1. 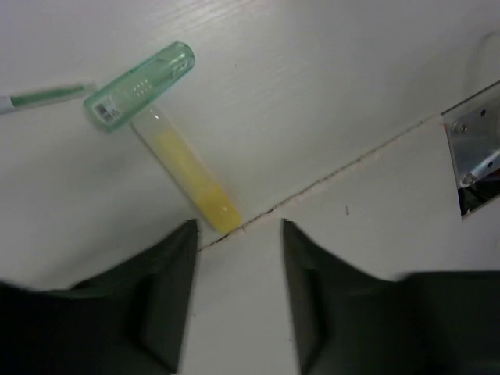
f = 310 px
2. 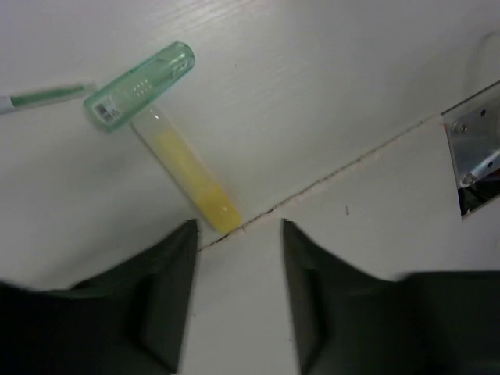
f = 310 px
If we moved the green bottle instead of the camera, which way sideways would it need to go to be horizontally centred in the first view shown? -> Right
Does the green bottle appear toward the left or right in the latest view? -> Left
